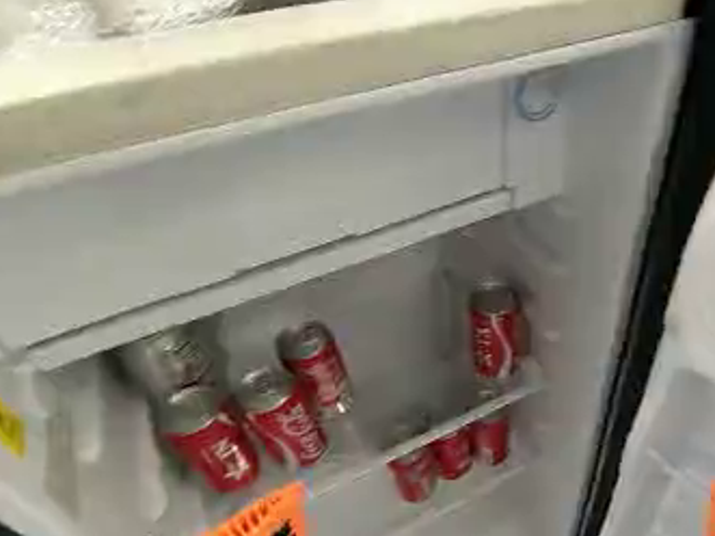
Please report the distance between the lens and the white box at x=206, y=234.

35.1 centimetres

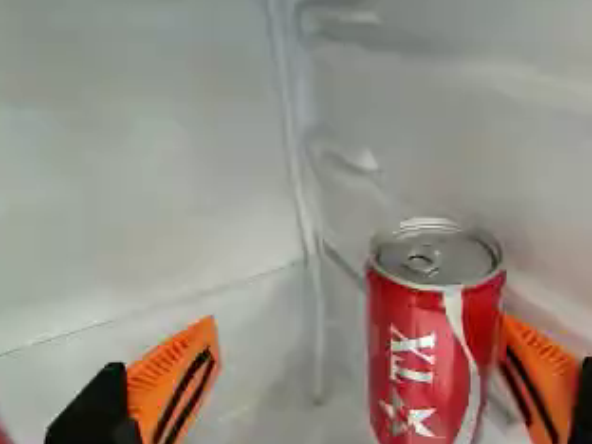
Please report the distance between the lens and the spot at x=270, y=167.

36.4 centimetres

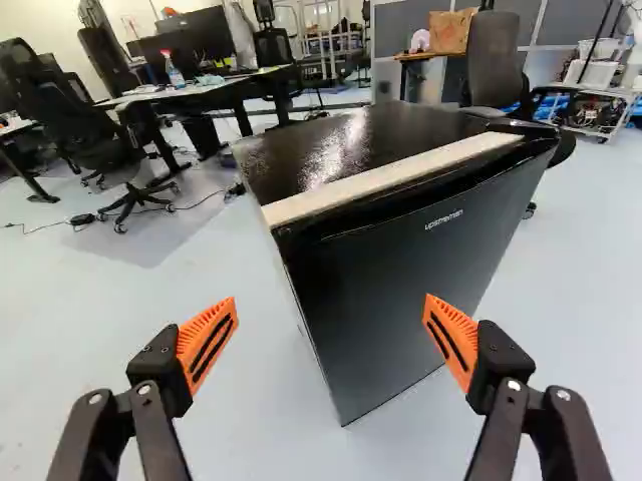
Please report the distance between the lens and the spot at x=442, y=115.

48.5 centimetres

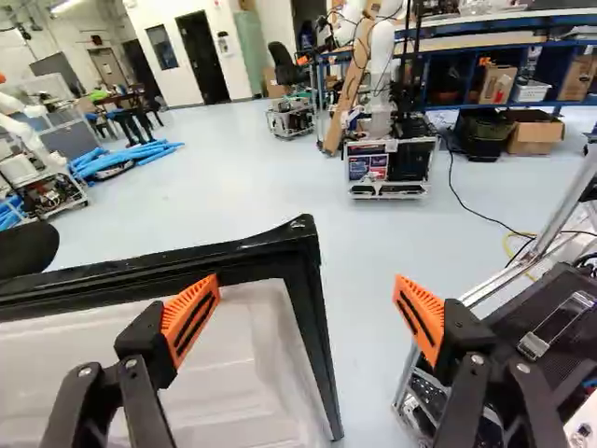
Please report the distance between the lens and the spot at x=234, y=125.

419.0 centimetres

